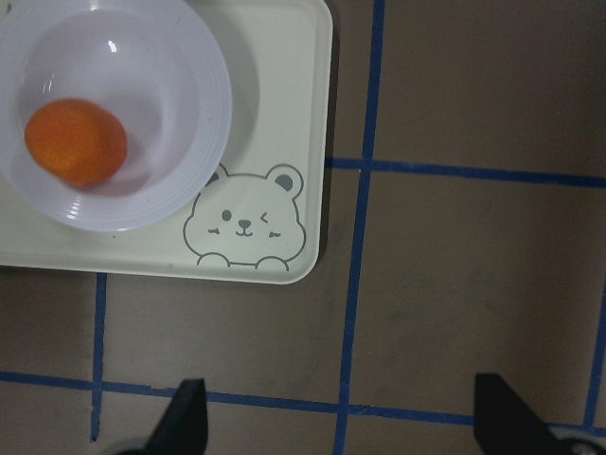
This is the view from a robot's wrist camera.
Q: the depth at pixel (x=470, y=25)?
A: Looks like 38.9 cm.
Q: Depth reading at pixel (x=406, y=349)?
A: I'd say 42.0 cm.
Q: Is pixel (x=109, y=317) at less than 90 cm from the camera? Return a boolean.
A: true
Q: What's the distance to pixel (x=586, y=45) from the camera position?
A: Somewhere near 38.5 cm.
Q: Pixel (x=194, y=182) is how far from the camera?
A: 40.7 cm or so.
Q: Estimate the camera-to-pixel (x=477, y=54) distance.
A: It's roughly 39.1 cm from the lens.
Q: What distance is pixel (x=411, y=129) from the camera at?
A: About 40.0 cm.
